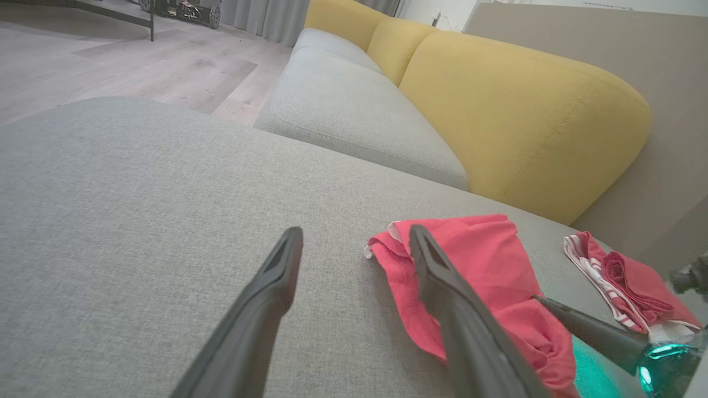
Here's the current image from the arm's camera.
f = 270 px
I want to know how far pixel (78,146) is from the camera. (in cm) Reply in plain English. Pixel (78,146) sits about 25.3 centimetres away.
Depth ordering question: pixel (53,150) in front of pixel (461,355) relative to the camera? Reply YES or NO. NO
Would you say pixel (248,53) or pixel (609,310) is farther from the camera? Reply in plain English. Pixel (248,53) is deeper.
